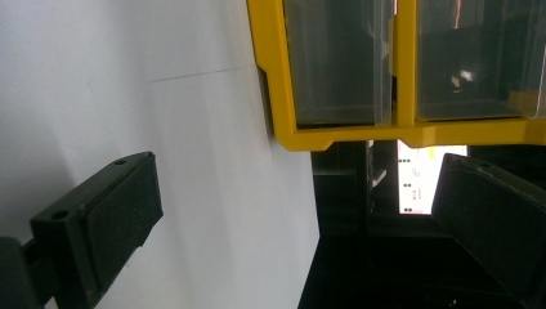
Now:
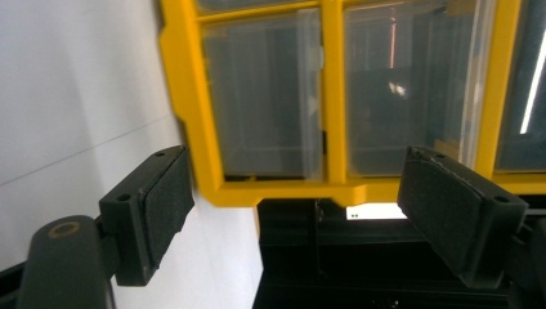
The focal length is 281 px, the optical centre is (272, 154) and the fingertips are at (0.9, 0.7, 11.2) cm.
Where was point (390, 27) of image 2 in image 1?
out of view
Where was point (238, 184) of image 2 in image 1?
[311, 130]
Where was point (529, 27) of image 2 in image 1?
out of view
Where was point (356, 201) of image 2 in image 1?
[424, 142]
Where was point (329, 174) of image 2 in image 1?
[397, 118]
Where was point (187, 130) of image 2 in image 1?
[267, 79]
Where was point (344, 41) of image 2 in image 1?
out of view
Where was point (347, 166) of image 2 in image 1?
[416, 111]
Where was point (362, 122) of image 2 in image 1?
[432, 71]
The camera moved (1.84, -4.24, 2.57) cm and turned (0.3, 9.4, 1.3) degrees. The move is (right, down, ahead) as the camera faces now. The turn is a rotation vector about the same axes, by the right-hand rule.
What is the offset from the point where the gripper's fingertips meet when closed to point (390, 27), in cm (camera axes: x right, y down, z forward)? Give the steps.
Match in image 1: out of view, so can't triangulate
Estimated depth ≈ 17.0 cm
Right of the camera = (x - centre x) · depth / focal length = (390 - 272) · 17.0 / 281 = 7.1 cm
Down from the camera = (y - centre y) · depth / focal length = (27 - 154) · 17.0 / 281 = -7.7 cm
Offset = (right, down, depth) - fingertips = (7.1, -7.7, 17.0) - (0.9, 0.7, 11.2) = (6.2, -8.4, 5.8) cm
Between the fingers? no
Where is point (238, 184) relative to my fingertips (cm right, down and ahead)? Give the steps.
Match in image 1: (311, 130)
Lens distortion: small
Corrected for the turn = (311, 130) rotated by (-0.3, -9.4, -1.3) degrees = (264, 131)
Shift in y = 131 - 184 = -53 px
Pixels from centre = 131 - 154 = -23 px
Depth = (focal length · move down - pixels from centre · move ahead) / shift = (281 · (-4.24) - (-23) · 2.57) / (-53) = (-1191.44 - (-59.11)) / (-53) = -1132.33 / (-53) = 21.4 cm
Right of the camera = (x - centre x) · depth / focal length = (238 - 272) · 21.4 / 281 = -2.6 cm
Down from the camera = (y - centre y) · depth / focal length = (184 - 154) · 21.4 / 281 = 2.3 cm
Offset = (right, down, depth) - fingertips = (-2.6, 2.3, 21.4) - (0.9, 0.7, 11.2) = (-3.5, 1.6, 10.2) cm
Between the fingers? no
